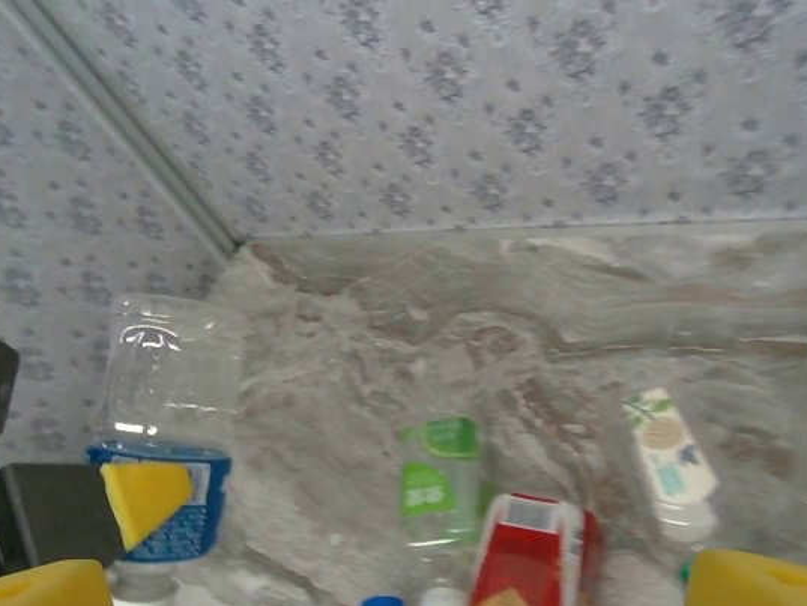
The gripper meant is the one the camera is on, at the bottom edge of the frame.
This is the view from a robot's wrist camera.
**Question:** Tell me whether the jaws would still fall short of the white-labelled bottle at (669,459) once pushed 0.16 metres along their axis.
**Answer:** Yes.

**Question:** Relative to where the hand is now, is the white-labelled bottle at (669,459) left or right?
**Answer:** Right.

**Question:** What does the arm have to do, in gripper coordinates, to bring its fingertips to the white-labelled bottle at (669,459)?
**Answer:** Right by 0.160 metres, down by 0.124 metres and forward by 0.212 metres.

